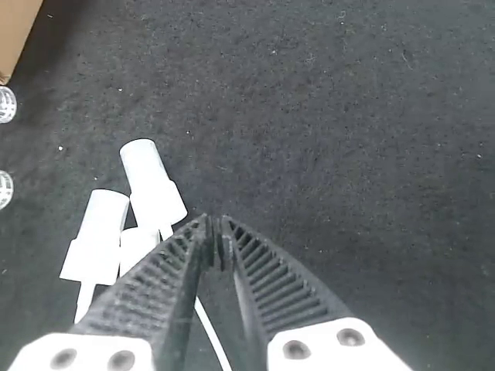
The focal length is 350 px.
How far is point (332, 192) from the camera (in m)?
0.170
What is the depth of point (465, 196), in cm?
16.8
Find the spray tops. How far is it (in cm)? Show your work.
Pixel: (151, 182)
Edges: (130, 195), (172, 181)
Span in the image = √((172 − 130)² + (195 − 181)²) = 44 px
Real span ≈ 2.0 cm
Depth = focal length × real span / span in the image = 350 × 2.0 / 44 = 15.9 cm
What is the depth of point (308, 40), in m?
0.199
